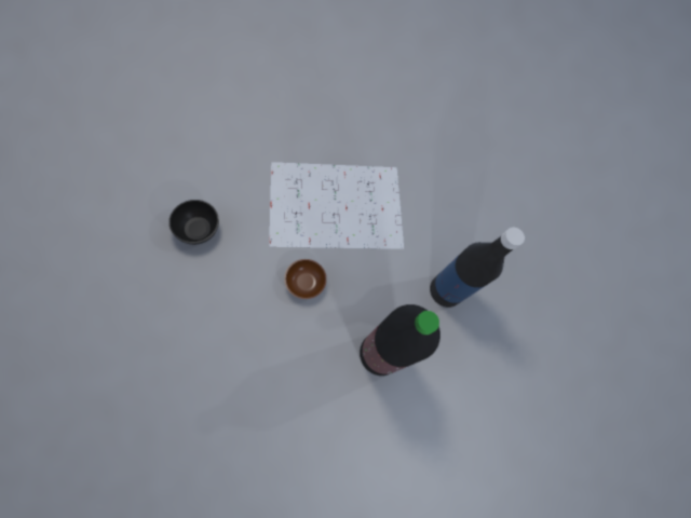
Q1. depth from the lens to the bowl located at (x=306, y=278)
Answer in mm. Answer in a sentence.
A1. The depth is 904 millimeters.

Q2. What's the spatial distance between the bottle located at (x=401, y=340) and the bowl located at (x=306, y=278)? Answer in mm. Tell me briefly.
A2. Close to 331 millimeters.

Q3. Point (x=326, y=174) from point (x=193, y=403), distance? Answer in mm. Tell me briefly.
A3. About 559 millimeters.

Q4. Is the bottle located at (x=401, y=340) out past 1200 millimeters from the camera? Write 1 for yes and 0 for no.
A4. 0

